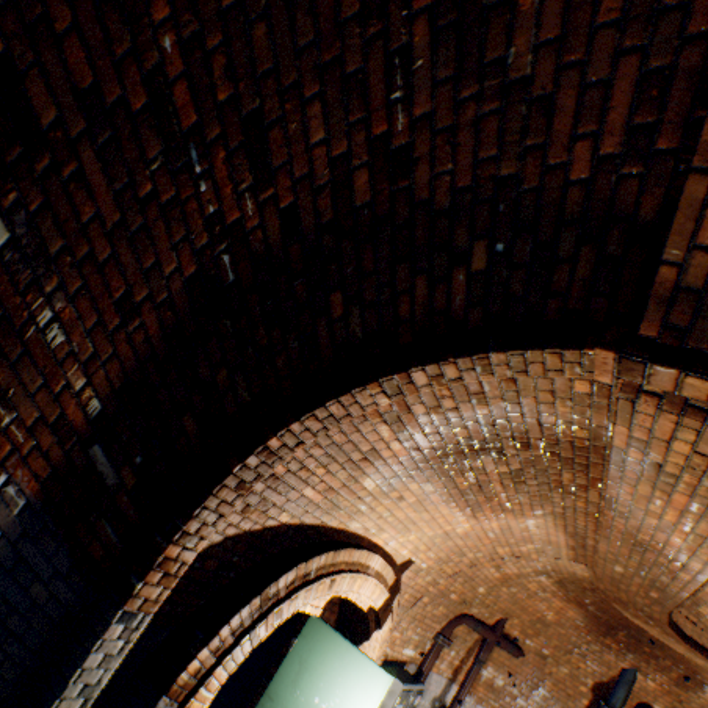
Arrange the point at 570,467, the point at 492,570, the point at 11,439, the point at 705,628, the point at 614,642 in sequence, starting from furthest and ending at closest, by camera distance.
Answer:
the point at 614,642
the point at 492,570
the point at 705,628
the point at 570,467
the point at 11,439

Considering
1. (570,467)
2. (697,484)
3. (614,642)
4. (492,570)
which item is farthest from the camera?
(614,642)

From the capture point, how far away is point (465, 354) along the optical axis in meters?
2.67

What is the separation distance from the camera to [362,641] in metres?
5.70

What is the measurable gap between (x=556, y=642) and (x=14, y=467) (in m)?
9.68

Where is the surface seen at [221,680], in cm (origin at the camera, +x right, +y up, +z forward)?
(-96, -236, 333)

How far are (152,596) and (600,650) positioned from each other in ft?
29.6

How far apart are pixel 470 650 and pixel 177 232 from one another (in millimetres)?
8989

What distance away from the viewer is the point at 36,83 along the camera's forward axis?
1774 millimetres

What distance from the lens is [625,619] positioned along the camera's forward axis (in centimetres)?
803

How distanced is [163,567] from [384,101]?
2.62 metres

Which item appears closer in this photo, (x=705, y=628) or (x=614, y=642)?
(x=705, y=628)

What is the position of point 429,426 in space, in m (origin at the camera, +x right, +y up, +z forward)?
(0.51, -0.52, 3.48)

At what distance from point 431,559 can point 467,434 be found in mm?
3211

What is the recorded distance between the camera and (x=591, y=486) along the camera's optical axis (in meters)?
4.06

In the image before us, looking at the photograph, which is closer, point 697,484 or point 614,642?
point 697,484

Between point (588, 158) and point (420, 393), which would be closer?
point (588, 158)

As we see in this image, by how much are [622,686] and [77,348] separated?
1035 cm

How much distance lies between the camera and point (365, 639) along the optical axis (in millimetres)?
5653

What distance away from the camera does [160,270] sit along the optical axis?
2.29 metres

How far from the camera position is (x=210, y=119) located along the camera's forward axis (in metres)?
2.11

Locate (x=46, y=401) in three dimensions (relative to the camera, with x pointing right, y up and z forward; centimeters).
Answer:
(-140, -22, 214)

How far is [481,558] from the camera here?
6756 millimetres
